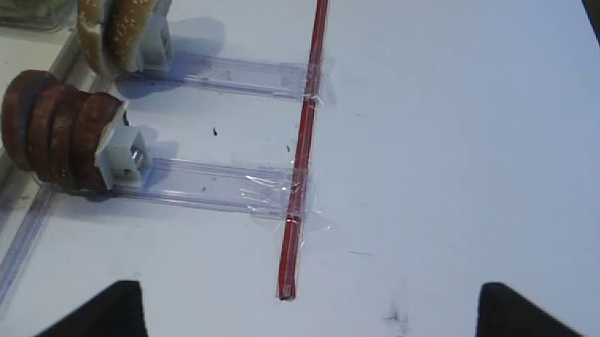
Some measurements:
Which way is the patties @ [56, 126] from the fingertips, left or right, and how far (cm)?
14.8 left

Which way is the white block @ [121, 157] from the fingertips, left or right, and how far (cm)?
11.7 left

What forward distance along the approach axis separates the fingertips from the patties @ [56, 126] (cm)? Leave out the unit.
18.0

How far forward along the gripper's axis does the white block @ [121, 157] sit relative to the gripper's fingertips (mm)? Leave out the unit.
190

